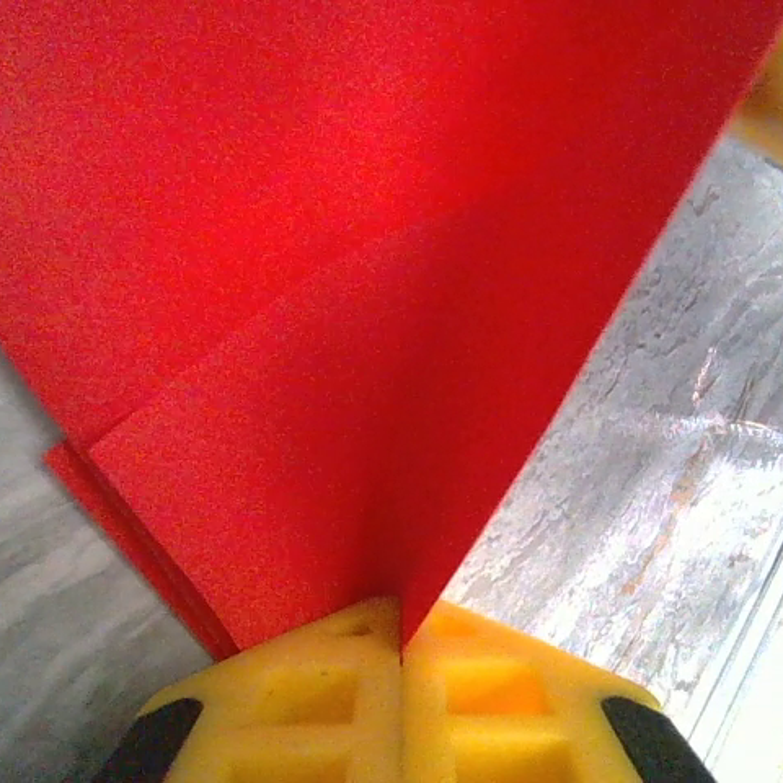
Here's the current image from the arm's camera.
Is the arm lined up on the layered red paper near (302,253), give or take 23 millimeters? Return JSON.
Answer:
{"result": false}
